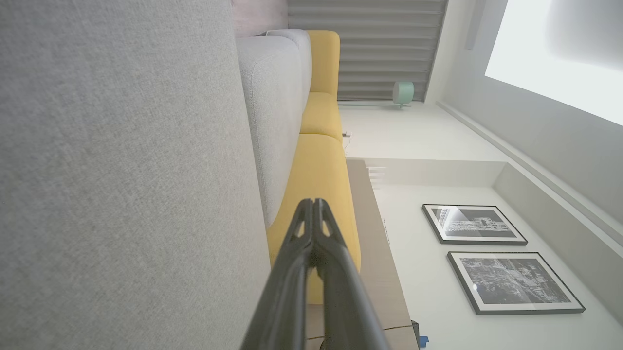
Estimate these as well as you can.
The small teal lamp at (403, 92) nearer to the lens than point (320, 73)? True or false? False
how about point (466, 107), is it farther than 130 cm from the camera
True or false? True
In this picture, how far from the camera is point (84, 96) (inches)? That's 4.9 in.
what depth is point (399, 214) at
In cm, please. Approximately 191.7 cm.
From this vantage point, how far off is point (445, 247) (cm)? The camera is 163.6 cm from point (445, 247).
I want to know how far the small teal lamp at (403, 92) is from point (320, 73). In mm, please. They're about 1215 mm apart.
